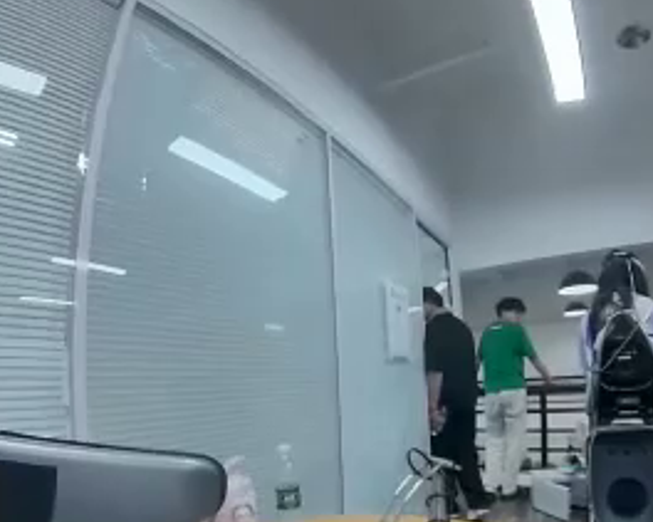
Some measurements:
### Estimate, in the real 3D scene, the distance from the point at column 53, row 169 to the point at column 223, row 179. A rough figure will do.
Somewhere around 0.6 meters.

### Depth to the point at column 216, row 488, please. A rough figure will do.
Roughly 0.1 meters from the viewpoint.

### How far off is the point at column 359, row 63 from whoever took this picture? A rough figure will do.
Approximately 2.6 meters.

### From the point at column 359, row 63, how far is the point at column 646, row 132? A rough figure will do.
Close to 2.7 meters.

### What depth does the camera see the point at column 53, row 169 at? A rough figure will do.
The camera is 0.8 meters from the point at column 53, row 169.

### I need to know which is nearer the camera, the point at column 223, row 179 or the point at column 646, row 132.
The point at column 223, row 179 sits closer.

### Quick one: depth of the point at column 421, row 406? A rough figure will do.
I'd estimate 2.4 meters.

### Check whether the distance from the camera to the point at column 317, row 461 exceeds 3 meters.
no

